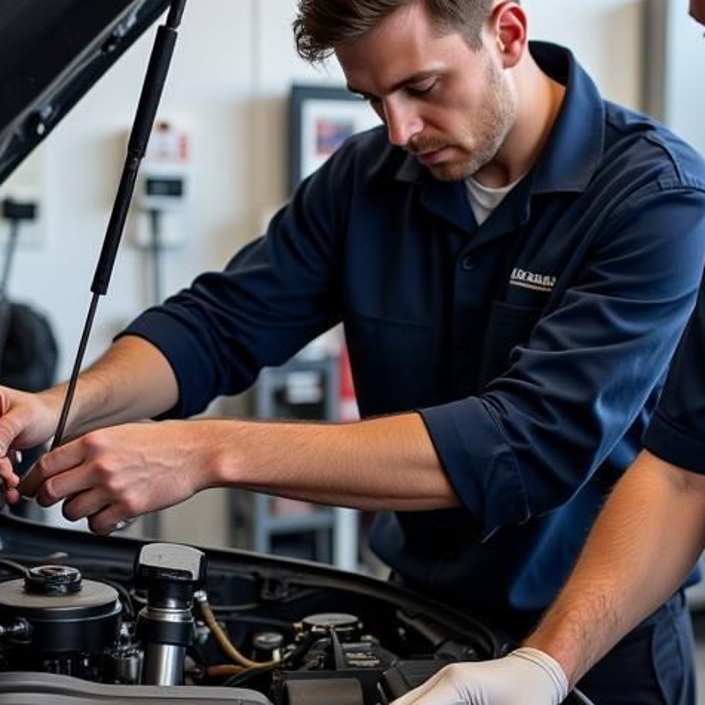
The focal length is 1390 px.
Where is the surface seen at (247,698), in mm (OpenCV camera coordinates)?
(-88, 291, 1172)

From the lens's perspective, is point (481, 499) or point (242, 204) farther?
point (242, 204)

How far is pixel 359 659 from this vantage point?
1467mm

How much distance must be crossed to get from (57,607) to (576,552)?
0.73 m

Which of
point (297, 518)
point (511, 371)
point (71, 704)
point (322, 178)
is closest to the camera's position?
point (71, 704)

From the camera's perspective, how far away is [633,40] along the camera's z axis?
5.18m

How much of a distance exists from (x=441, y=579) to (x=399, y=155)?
2.02 feet

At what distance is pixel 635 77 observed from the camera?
5.19 meters

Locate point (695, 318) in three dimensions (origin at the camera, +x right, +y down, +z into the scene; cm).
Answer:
(38, -4, 150)

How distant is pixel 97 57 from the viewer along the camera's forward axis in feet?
5.41

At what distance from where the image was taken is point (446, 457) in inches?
61.8

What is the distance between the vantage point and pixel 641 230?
1.71 meters

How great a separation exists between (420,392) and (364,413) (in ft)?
0.31

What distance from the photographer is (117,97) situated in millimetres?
4604

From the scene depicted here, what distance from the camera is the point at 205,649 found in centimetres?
167

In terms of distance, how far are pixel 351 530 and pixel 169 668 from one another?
332 centimetres

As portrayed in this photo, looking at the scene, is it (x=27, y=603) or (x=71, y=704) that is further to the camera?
(x=27, y=603)

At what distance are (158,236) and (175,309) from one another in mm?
2659

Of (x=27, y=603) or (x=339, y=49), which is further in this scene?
(x=339, y=49)

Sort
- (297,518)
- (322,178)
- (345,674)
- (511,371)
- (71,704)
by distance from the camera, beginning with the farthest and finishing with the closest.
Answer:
(297,518)
(322,178)
(511,371)
(345,674)
(71,704)

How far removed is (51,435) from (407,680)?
657 millimetres

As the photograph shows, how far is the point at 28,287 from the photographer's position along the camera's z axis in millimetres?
4593

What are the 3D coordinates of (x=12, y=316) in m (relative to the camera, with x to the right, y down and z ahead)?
(-1.04, -0.11, 4.39)
